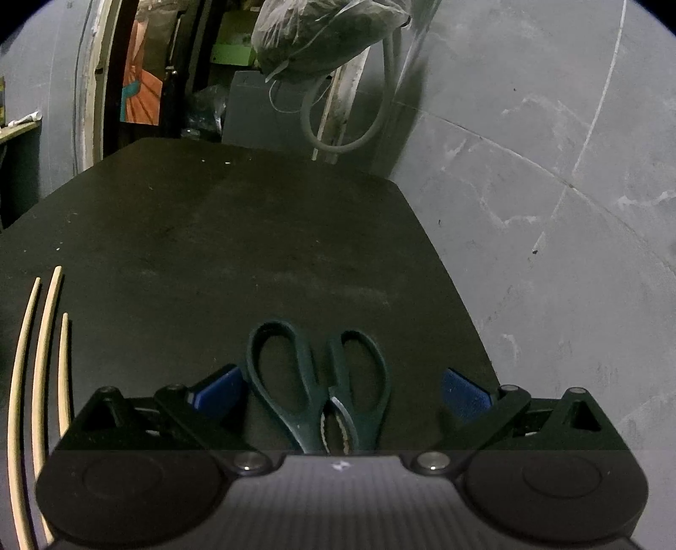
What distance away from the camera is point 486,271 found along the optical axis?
0.854 feet

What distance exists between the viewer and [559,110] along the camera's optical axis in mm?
169

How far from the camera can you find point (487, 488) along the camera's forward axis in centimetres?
4.4

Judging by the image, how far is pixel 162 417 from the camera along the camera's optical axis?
7.7cm

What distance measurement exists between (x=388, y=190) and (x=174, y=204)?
0.329 meters

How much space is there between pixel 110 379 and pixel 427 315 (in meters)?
0.230

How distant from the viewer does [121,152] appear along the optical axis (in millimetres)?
370

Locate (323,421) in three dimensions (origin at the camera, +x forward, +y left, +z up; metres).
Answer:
(0.145, 0.009, -0.061)

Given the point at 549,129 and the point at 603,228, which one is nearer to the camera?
the point at 603,228

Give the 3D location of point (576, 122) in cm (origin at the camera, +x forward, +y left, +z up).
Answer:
(15.3, -16.9, 12.5)

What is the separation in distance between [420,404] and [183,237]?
22.7 cm

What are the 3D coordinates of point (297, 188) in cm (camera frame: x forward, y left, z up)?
(38.9, 5.8, 13.9)

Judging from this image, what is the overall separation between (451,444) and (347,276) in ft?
0.674

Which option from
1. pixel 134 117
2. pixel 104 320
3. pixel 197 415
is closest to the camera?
pixel 197 415

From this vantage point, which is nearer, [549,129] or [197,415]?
[197,415]

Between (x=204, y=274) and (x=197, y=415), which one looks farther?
(x=204, y=274)

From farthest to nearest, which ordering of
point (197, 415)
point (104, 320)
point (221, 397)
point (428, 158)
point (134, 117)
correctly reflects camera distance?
point (134, 117) > point (428, 158) > point (104, 320) > point (221, 397) > point (197, 415)

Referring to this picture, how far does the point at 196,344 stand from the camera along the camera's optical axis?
0.548ft

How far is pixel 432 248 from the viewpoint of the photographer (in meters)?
0.356

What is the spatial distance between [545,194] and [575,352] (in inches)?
4.66

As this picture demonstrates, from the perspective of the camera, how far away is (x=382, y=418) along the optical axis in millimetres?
162

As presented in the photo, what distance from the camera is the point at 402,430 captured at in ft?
0.528
